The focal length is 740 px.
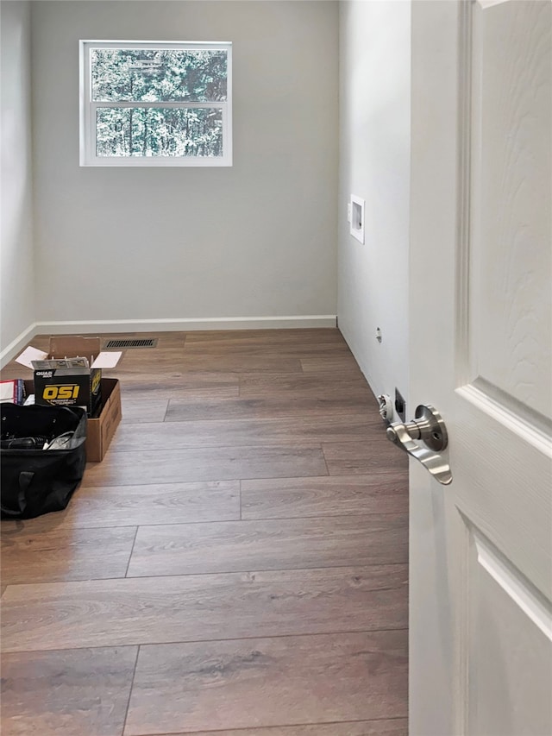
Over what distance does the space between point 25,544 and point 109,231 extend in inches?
123

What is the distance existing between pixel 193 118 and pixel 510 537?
15.6ft

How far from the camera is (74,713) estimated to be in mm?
1560

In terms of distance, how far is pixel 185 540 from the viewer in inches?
90.7

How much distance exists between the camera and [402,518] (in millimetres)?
2410

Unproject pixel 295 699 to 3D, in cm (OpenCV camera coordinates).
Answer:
(4, 71, 160)

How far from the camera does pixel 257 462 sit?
291 centimetres

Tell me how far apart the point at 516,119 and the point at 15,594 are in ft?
6.01

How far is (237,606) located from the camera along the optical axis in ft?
6.40

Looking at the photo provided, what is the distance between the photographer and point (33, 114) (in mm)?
4828

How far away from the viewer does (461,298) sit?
81 cm

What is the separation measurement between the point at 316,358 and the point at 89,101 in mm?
2348

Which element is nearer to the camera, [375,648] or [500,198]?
[500,198]

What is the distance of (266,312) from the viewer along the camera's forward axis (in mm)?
5227

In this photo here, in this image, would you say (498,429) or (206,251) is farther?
(206,251)

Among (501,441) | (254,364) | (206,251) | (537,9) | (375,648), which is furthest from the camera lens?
(206,251)

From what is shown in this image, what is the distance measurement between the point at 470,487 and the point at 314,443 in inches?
89.9

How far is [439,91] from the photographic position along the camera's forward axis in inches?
32.4

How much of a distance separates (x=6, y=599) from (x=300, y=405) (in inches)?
72.6

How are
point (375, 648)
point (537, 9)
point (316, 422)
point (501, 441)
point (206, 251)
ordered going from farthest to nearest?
point (206, 251), point (316, 422), point (375, 648), point (501, 441), point (537, 9)

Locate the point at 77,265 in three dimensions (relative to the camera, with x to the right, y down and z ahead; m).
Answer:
(-1.35, -0.70, 5.05)

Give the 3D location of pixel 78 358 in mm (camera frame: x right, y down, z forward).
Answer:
(-791, -38, 2977)

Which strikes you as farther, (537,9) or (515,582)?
(515,582)
